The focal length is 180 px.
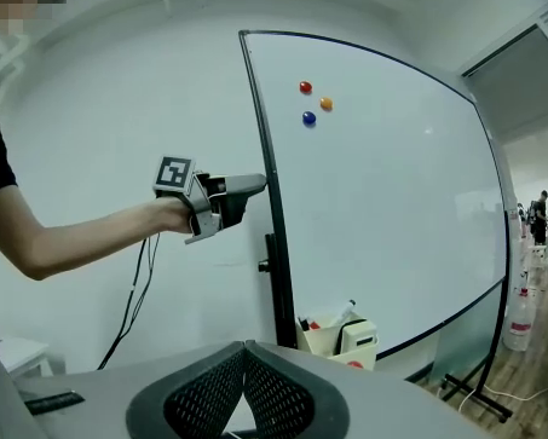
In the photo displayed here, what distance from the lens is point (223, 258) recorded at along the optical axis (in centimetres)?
72.2

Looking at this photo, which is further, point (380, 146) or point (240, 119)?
point (240, 119)

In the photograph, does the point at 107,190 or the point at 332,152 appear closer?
the point at 332,152

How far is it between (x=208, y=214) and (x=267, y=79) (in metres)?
0.327

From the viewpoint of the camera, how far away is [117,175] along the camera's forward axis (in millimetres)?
692

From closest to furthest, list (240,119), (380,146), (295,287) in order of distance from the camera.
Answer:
(295,287) < (380,146) < (240,119)

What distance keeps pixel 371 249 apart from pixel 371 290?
0.289 feet

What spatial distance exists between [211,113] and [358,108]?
0.718 m

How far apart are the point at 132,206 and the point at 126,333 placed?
590mm

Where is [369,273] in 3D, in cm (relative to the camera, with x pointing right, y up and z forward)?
(20.5, -10.8, 36.1)

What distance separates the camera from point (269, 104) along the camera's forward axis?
1.178 ft

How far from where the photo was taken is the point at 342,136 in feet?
1.263

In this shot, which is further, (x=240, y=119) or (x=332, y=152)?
(x=240, y=119)

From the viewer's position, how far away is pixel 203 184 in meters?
0.308

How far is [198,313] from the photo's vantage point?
65.7 centimetres

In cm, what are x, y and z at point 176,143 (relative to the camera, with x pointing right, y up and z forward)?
(-44.9, 37.7, 77.6)

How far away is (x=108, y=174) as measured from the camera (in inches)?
26.84

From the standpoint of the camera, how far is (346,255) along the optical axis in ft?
1.160

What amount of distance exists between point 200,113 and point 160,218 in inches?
30.92

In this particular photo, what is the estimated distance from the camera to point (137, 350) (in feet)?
1.807

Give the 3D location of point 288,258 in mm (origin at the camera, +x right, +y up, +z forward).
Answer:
(26, -67, 316)

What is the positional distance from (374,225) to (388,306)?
189 millimetres

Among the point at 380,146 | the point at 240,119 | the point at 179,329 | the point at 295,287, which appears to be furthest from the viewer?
the point at 240,119
